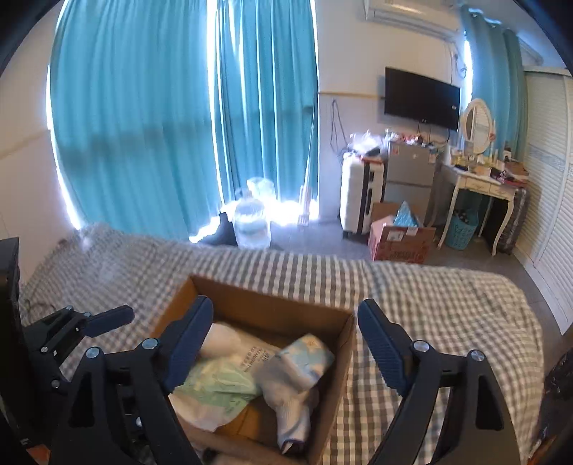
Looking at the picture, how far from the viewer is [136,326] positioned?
0.327 m

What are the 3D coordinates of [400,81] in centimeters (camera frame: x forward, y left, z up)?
(123.9, -90.8, 126.3)

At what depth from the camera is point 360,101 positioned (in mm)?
1490

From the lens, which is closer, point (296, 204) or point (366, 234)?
point (366, 234)

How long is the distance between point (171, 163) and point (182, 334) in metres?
1.550

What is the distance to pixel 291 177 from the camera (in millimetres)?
2064

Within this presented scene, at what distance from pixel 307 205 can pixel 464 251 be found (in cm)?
156.1

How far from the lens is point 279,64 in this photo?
1482 mm

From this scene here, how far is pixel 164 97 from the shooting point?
3.504 ft

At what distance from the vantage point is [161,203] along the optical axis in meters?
1.293

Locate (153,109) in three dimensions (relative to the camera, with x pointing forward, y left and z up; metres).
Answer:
(1.009, 0.828, 0.815)

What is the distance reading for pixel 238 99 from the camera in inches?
67.52

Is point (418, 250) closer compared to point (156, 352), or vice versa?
point (156, 352)

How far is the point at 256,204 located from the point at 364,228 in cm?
85.0

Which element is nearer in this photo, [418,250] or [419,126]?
[418,250]

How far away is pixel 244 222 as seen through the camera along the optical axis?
4.967 feet

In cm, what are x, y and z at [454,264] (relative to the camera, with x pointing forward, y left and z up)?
(138.8, -134.5, -19.5)

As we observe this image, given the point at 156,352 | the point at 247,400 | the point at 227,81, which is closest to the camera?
the point at 156,352

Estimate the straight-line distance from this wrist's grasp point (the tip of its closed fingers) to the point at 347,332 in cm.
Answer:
14.9

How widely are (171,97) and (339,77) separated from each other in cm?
131.3

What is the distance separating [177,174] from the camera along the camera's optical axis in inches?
55.09

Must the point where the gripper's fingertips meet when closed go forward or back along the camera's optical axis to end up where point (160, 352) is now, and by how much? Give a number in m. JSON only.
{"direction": "back", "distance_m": 0.062}

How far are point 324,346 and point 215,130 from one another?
2.064 meters

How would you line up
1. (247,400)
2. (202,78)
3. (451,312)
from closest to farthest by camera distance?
1. (247,400)
2. (451,312)
3. (202,78)

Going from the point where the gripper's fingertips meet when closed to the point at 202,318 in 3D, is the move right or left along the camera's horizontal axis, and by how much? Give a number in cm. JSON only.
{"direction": "left", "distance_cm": 4.3}

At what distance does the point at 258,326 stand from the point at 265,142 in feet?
6.310

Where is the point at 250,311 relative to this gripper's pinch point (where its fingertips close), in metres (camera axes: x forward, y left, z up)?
(0.155, 0.049, -0.059)
